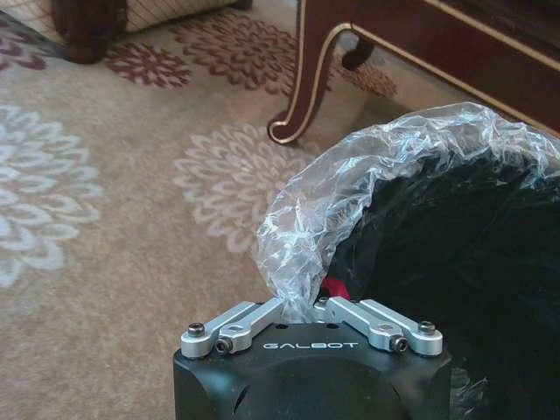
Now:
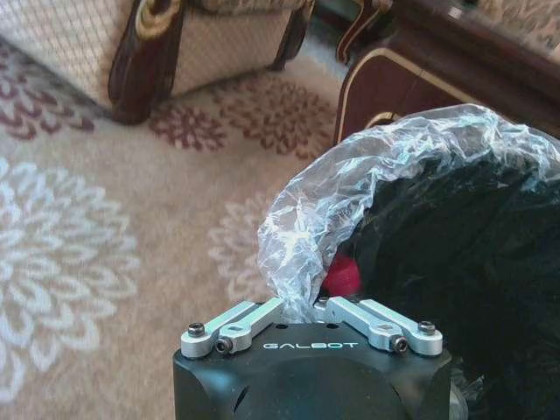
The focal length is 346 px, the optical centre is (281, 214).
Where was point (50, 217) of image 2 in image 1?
[3, 151]
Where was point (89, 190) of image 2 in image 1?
[44, 125]
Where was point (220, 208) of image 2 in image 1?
[186, 140]
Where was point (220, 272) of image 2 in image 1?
[187, 198]
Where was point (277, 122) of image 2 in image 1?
[245, 60]
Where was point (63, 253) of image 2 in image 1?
[19, 183]
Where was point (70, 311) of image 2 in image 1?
[30, 234]
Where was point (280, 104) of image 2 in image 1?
[248, 42]
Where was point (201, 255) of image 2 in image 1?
[166, 182]
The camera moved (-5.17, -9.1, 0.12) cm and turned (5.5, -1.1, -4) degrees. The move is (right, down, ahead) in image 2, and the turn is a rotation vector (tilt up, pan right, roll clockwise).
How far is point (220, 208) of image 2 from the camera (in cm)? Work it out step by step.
Match in image 1: (186, 140)
Lens distortion: small
With the camera's turn undone = (186, 140) rotated by (-5.5, 1.1, 4) degrees = (199, 168)
Parallax in y = 168 - 208 = -40 px
Pixels from centre = 168 - 214 = -46 px
Depth = (focal length × move down - pixels from centre × move ahead) / parallax = (346 × (-9.1) - (-46) × 0.12) / (-40) = (-3148.6 - (-5.52)) / (-40) = -3143.08 / (-40) = 78.6 cm
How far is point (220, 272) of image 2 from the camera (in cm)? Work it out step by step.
Match in image 1: (187, 198)
Lens distortion: small
With the camera's turn undone = (187, 198) rotated by (-5.5, 1.1, 4) degrees = (194, 225)
Parallax in y = 225 - 272 = -47 px
Pixels from centre = 225 - 214 = 11 px
Depth = (focal length × move down - pixels from centre × move ahead) / parallax = (346 × (-9.1) - 11 × 0.12) / (-47) = (-3148.6 - 1.32) / (-47) = -3149.92 / (-47) = 67.0 cm
